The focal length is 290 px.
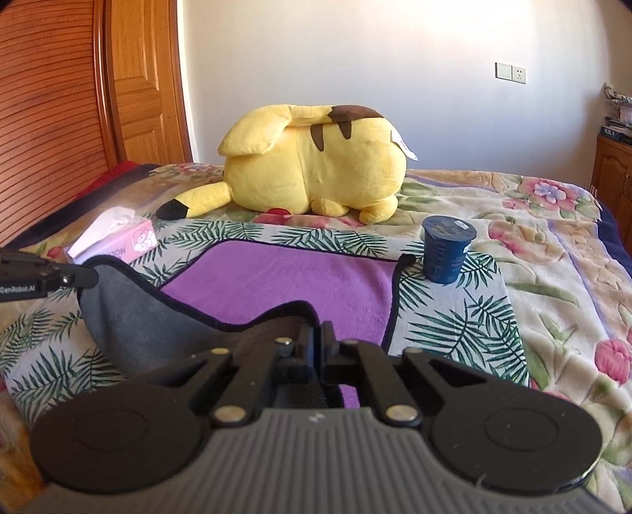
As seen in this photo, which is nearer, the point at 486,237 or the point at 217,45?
the point at 486,237

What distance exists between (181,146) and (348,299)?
1.787 metres

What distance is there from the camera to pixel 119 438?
0.133ft

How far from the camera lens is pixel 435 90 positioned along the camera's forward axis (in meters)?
1.164

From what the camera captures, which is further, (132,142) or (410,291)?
(132,142)

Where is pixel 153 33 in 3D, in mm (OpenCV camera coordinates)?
(-974, -1342, 1134)

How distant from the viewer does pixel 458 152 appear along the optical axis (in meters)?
1.282

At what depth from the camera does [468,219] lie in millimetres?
510

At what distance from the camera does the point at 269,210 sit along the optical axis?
22.05 inches

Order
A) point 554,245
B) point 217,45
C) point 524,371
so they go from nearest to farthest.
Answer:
point 524,371, point 554,245, point 217,45

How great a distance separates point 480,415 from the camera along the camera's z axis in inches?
1.98

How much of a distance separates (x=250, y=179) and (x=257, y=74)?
1.238 meters

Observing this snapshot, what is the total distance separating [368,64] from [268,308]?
138.3 cm

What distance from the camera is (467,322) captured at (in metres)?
0.274

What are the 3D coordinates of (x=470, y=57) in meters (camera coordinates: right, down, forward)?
(0.727, -0.963, 1.004)

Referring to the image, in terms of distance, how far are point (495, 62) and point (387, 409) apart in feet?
5.166

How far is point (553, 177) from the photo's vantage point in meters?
1.122

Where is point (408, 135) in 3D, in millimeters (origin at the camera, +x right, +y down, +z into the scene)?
(456, -627, 1331)

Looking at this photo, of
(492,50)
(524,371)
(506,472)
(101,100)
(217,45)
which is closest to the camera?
(506,472)

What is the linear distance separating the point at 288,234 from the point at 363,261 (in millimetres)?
140

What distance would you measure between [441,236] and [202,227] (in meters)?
0.399

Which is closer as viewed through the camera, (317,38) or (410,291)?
(410,291)

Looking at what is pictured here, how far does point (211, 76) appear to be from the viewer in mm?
1453
